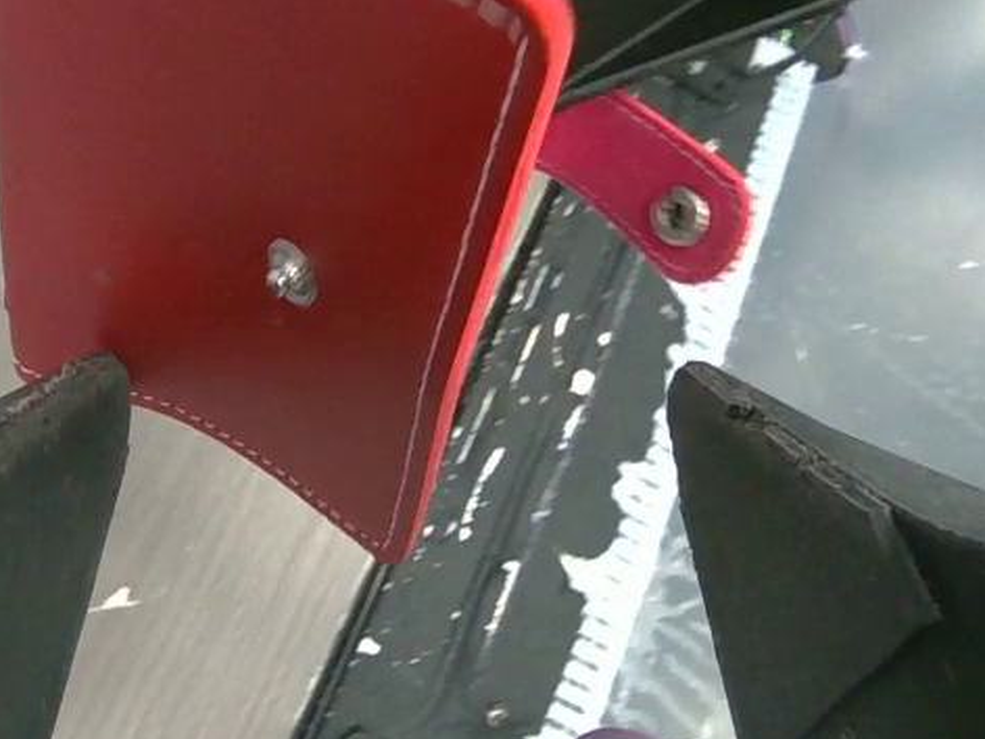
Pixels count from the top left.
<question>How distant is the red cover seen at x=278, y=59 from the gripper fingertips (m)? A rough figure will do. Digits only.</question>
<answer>0.07</answer>
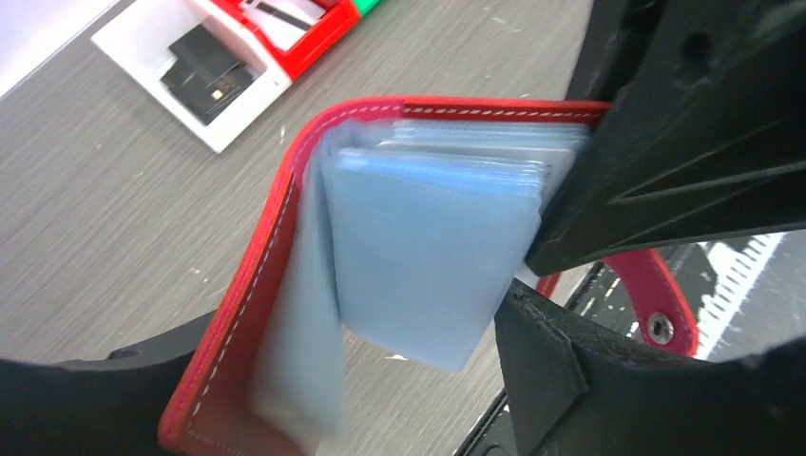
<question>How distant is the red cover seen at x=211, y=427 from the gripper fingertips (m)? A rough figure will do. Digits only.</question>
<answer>0.08</answer>
